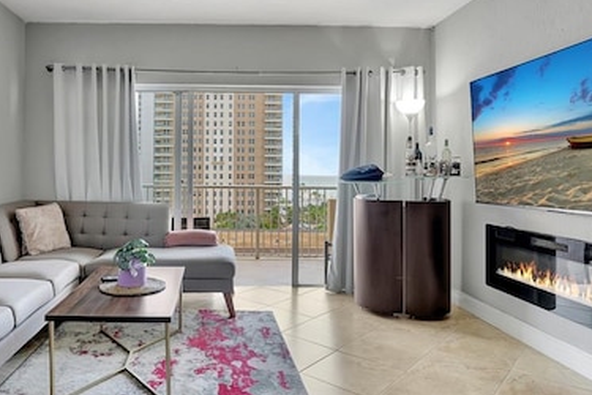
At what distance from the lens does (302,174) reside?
4497 mm

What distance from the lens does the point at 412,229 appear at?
3.72 meters

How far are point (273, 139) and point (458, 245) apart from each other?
2032mm

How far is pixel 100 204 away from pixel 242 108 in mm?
1850

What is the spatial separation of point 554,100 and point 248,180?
321 centimetres

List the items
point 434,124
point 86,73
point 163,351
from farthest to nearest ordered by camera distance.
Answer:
1. point 434,124
2. point 86,73
3. point 163,351

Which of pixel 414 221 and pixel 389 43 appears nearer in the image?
pixel 414 221

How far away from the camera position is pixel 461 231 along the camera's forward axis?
4106 millimetres

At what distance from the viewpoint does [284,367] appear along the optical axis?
2641 mm

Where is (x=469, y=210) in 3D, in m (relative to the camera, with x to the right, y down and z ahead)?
(1.39, 0.10, 3.96)

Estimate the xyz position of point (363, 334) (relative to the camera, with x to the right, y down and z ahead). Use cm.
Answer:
(45, 97, 333)

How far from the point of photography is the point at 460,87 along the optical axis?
161 inches

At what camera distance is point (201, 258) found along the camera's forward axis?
3.36 meters

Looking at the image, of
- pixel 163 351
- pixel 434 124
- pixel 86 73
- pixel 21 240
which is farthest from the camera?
pixel 434 124

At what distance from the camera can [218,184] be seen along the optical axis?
532 cm

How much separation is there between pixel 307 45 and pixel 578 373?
3259 millimetres

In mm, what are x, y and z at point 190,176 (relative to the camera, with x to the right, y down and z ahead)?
(-1095, -222, 4275)

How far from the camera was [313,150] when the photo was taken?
15.0ft

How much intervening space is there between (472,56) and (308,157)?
1.67 metres

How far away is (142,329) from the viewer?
313 cm

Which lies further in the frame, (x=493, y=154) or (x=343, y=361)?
(x=493, y=154)

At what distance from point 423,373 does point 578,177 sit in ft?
4.69
